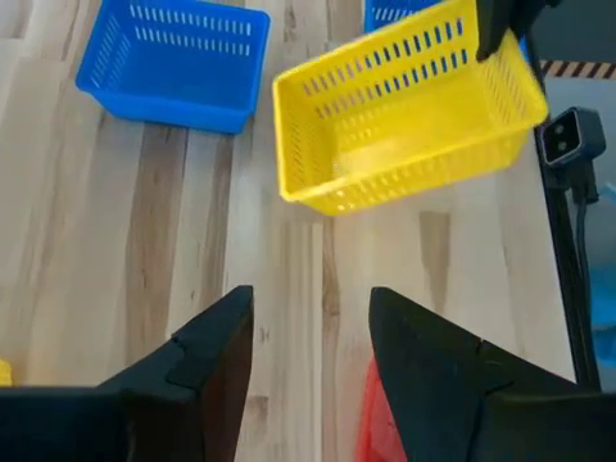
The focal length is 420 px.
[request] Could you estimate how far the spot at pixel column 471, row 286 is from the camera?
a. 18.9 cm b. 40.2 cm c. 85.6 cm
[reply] b
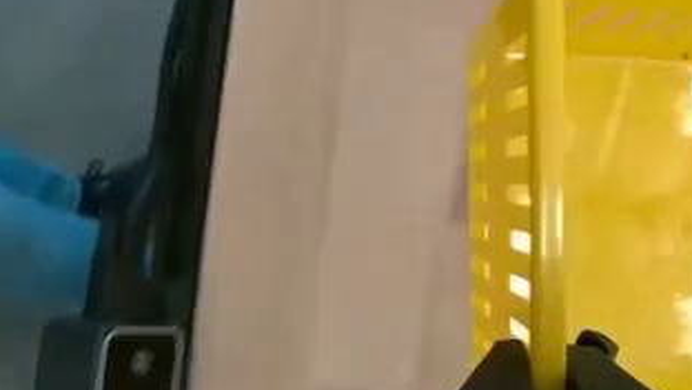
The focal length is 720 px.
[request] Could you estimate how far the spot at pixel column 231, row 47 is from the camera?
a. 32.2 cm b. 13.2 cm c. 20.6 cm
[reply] a
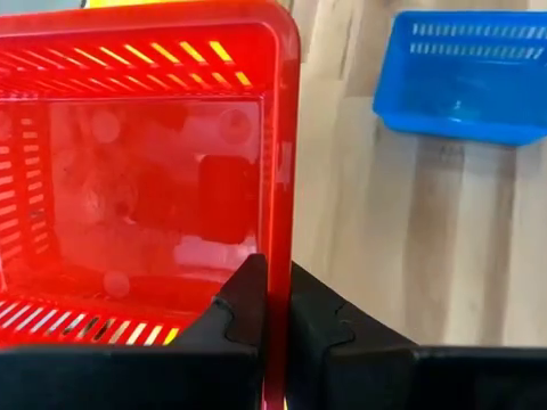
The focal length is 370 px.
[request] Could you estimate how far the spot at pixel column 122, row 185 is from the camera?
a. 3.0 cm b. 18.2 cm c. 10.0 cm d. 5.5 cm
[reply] b
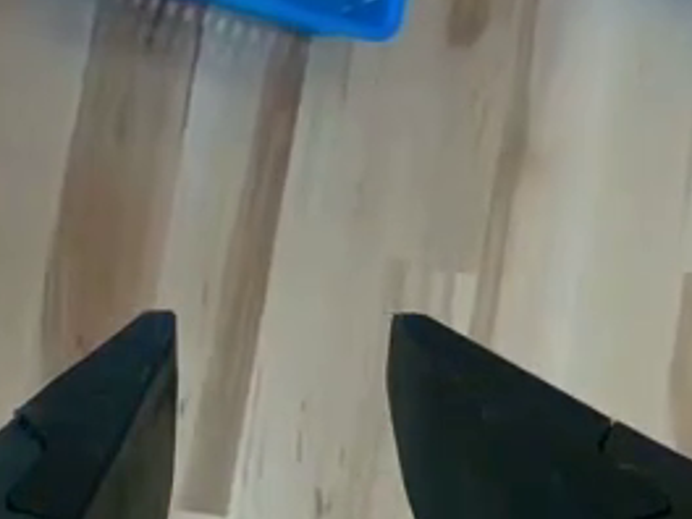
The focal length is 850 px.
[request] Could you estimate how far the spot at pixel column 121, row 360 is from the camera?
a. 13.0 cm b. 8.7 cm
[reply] b
